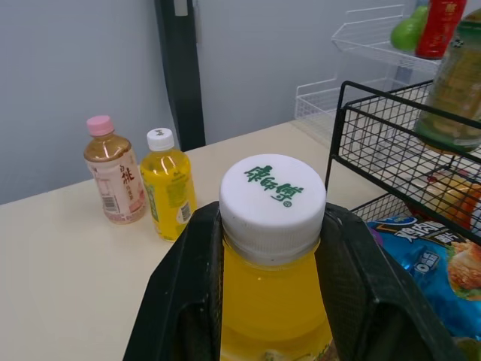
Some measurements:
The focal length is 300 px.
(1) Horizontal direction for moving the white cap at (273, 195) to the yellow juice bottle? (left/right)
Solution: Left
(2) is the yellow juice bottle closer to the camera than the white cap at (273, 195) or farther? one word please
Solution: Farther
(3) is the white cap at (273, 195) too wide for a gripper opening of 10 millimetres? Answer yes or no.
Solution: Yes
